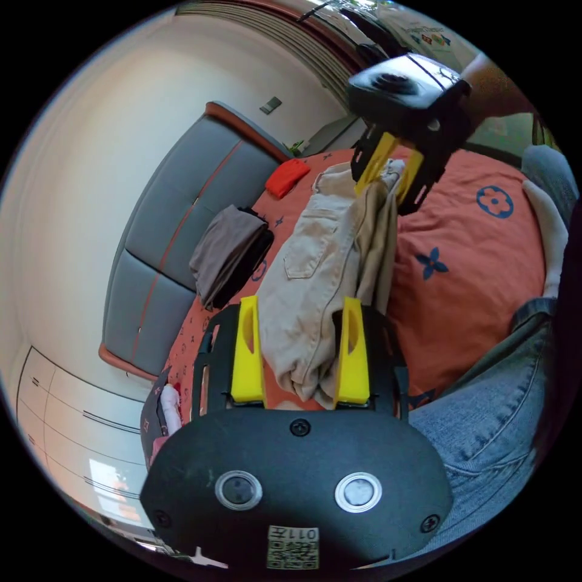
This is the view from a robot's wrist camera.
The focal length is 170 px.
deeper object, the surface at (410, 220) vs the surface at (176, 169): The surface at (176, 169)
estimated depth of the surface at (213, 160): 63.7 centimeters
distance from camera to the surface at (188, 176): 62.9 centimeters
